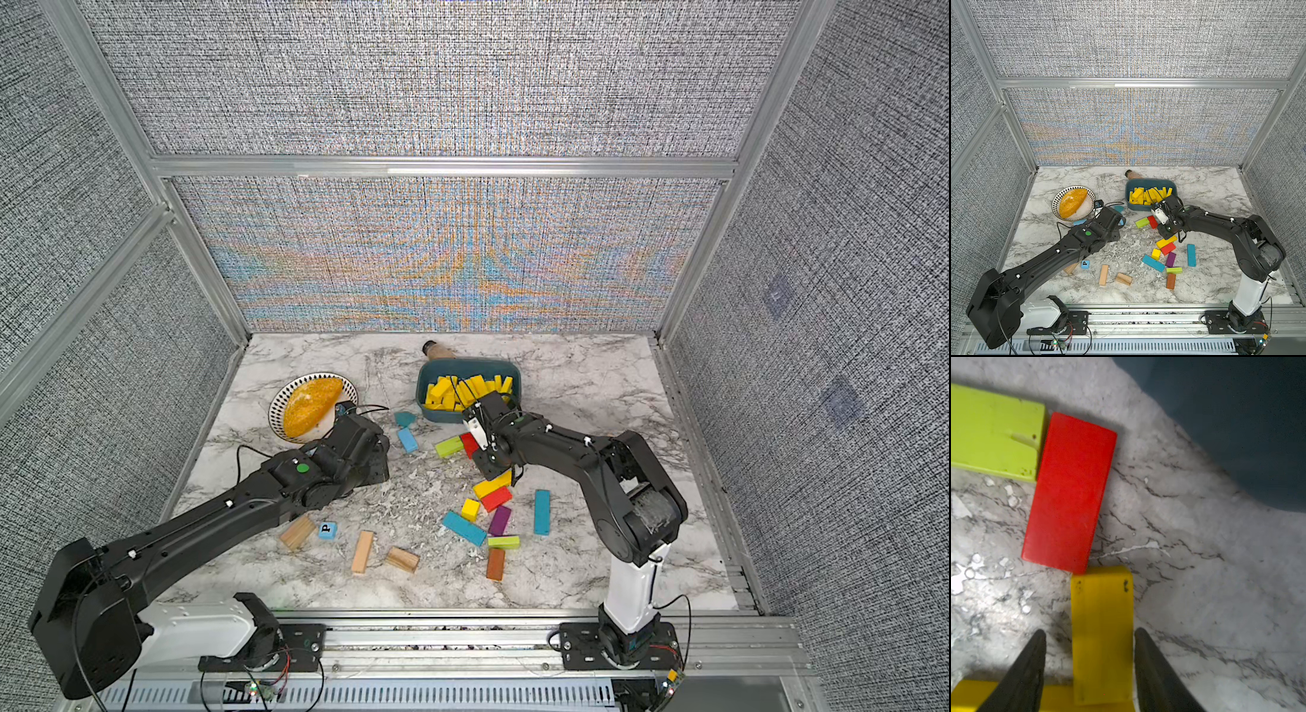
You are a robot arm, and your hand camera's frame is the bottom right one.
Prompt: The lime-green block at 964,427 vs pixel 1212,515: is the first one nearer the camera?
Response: yes

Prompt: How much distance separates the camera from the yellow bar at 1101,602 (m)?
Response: 0.09

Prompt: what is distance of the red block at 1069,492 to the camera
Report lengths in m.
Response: 0.08

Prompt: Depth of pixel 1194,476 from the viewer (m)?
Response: 0.11

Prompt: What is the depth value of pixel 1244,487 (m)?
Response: 0.12

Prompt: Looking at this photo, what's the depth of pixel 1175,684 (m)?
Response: 0.07

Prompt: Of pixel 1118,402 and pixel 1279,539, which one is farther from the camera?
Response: pixel 1279,539

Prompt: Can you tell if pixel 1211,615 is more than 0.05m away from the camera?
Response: yes

